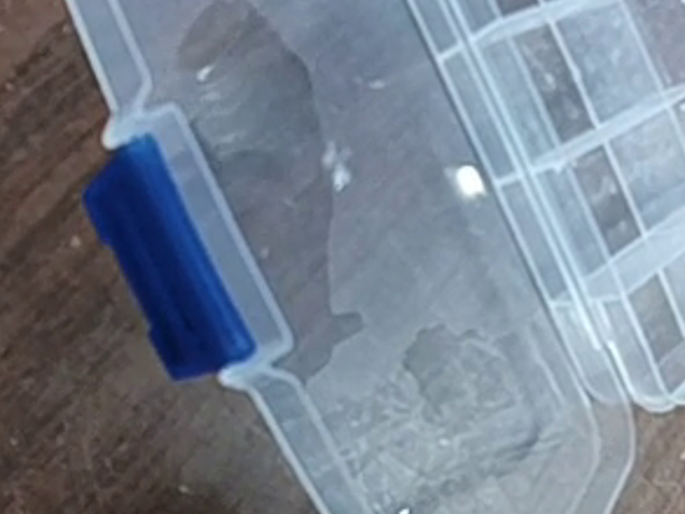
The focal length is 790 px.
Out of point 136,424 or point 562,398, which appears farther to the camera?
point 562,398

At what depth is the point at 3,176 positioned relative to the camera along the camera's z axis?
0.10 m

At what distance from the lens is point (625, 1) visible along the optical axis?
0.15m

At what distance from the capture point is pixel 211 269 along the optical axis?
0.256 ft

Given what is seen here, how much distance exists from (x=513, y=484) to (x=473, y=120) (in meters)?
0.07

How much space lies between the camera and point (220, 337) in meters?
0.08

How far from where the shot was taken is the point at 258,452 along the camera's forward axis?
11.6 cm

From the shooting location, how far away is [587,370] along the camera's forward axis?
14.3cm

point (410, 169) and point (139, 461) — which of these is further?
point (410, 169)

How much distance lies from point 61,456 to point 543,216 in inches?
3.49

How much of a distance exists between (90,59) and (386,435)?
74mm

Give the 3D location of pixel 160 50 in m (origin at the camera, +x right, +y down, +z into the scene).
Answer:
(-0.028, -0.030, 0.114)

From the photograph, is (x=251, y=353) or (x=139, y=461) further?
(x=139, y=461)

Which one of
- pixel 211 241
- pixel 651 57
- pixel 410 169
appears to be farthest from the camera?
pixel 651 57

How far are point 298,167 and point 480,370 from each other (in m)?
0.05

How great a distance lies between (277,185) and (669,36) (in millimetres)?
97

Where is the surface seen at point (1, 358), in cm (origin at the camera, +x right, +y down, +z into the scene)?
(-4.7, 1.4, 10.2)

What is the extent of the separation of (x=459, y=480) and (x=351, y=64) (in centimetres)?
7.2

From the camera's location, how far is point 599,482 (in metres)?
0.14

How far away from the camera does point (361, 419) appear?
12.3cm

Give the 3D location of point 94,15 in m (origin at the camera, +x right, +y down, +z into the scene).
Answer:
(-0.037, -0.034, 0.107)

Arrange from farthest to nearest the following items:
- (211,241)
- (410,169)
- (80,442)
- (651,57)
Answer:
1. (651,57)
2. (410,169)
3. (80,442)
4. (211,241)

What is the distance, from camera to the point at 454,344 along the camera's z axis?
13.2cm
